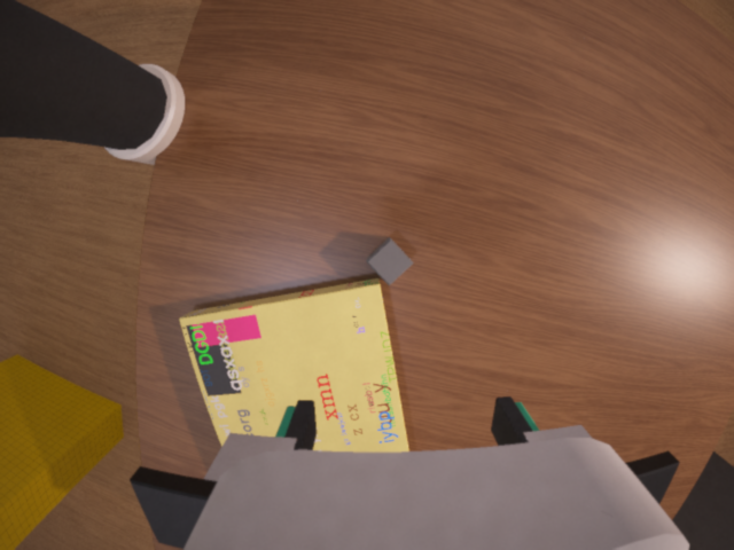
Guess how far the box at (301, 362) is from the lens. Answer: 0.292 m
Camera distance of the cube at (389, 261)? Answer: 0.280 m
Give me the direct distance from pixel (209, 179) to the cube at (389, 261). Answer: 0.168 m
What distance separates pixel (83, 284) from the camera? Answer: 1.137 m
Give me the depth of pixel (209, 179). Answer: 0.296 m
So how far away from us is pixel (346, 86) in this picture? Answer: 0.282 m
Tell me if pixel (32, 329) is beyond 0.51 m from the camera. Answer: yes
